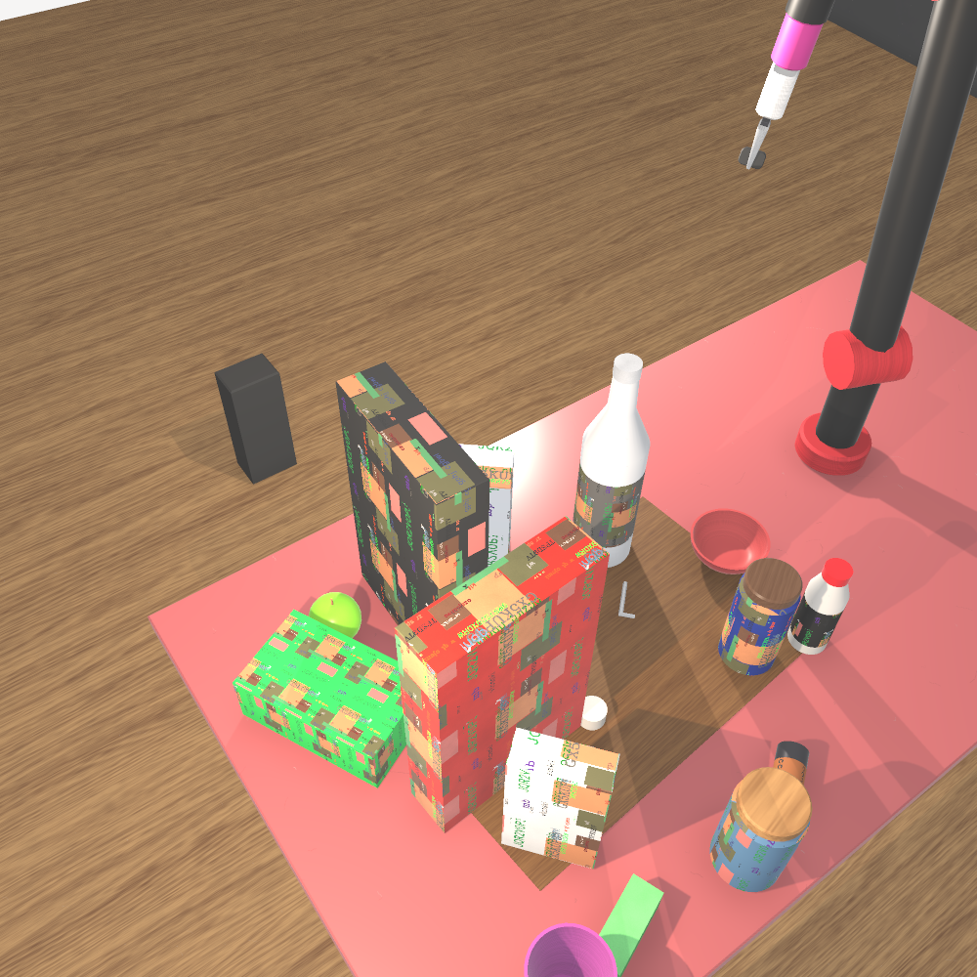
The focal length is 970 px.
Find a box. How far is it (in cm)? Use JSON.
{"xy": [327, 697], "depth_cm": 101.0}
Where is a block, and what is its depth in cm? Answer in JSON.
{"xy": [630, 919], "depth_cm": 89.5}
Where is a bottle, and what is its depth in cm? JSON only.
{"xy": [821, 607], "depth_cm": 106.7}
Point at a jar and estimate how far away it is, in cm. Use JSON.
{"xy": [760, 828], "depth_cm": 85.6}
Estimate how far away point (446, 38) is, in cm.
427.1
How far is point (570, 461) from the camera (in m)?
1.336
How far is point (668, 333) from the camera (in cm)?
291.9
